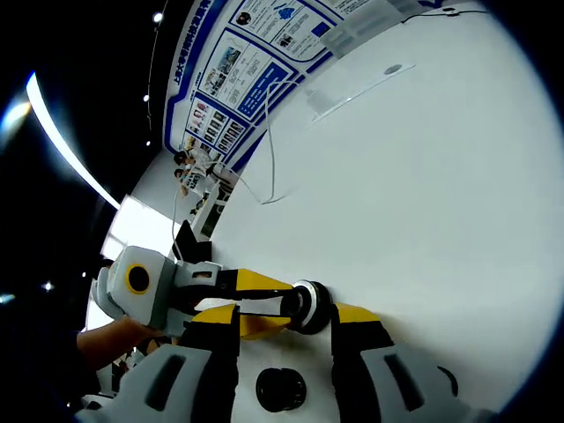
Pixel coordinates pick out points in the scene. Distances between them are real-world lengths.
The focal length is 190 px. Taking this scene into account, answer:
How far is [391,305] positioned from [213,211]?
2159 millimetres

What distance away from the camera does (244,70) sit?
1.689 metres

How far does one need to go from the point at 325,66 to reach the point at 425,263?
2.179 m

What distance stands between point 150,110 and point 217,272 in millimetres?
3846

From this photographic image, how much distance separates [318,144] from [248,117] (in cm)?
259.4

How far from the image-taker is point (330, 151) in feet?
0.819

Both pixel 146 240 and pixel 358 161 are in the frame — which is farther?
pixel 146 240

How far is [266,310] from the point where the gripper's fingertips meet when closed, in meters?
0.076

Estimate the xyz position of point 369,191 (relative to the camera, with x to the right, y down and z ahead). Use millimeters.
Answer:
(75, -24, 153)

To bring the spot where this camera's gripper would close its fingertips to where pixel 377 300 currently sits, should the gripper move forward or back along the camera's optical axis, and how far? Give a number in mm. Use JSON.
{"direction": "back", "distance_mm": 26}

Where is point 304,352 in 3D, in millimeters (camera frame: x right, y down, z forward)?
(15, 106, 118)

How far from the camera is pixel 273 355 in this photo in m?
0.139

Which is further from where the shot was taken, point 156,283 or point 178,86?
point 178,86

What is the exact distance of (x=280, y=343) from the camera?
0.143 meters

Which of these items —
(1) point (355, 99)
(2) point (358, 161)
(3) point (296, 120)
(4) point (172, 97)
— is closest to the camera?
(2) point (358, 161)

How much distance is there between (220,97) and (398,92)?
2.725 m

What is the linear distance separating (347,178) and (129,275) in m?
0.229

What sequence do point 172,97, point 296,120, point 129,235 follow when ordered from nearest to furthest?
point 296,120 < point 172,97 < point 129,235

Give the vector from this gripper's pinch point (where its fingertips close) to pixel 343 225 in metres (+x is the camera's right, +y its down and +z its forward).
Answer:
(0.048, -0.056, 0.037)

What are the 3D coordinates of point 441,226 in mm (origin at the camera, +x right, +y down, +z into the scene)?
(96, 5, 85)

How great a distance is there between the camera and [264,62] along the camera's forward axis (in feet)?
5.110

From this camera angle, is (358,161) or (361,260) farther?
(358,161)

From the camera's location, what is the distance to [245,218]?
0.414 metres

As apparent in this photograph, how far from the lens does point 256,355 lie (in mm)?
155

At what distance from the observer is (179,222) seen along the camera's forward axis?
386.2cm

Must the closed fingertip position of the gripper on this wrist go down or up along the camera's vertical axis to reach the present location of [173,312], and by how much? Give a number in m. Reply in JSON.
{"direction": "down", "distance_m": 0.026}

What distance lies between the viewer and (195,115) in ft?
8.240
